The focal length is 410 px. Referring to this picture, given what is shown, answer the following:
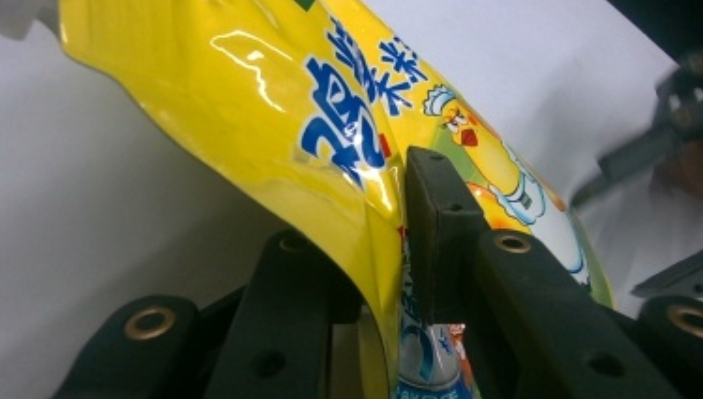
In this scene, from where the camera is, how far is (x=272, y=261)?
0.241ft

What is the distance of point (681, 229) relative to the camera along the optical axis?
0.22 meters

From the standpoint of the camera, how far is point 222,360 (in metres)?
0.05

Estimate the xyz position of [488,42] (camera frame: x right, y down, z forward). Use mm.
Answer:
(80, -91, 235)

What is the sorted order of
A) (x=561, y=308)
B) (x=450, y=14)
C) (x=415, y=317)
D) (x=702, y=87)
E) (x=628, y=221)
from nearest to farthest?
(x=561, y=308), (x=415, y=317), (x=702, y=87), (x=628, y=221), (x=450, y=14)

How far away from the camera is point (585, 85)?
264mm

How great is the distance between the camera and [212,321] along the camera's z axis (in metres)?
0.07

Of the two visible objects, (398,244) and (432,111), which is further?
(432,111)

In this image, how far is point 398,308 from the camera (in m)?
0.09

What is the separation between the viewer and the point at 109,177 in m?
0.11

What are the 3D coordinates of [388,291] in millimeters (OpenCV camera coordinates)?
(8, 19, 84)

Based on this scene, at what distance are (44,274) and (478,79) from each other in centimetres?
19.5

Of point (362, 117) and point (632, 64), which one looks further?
point (632, 64)

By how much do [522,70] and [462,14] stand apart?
0.160ft

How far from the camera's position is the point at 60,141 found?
0.11 m

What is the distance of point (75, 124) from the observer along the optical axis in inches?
4.30

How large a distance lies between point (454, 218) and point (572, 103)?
0.21 m

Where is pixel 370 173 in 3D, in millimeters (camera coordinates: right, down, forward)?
(4, -6, 97)

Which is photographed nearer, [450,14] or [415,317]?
[415,317]

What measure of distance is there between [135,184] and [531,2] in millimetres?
310

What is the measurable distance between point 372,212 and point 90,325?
6.6 centimetres

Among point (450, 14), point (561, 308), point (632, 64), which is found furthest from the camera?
point (632, 64)

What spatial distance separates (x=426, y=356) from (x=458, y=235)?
0.03 meters
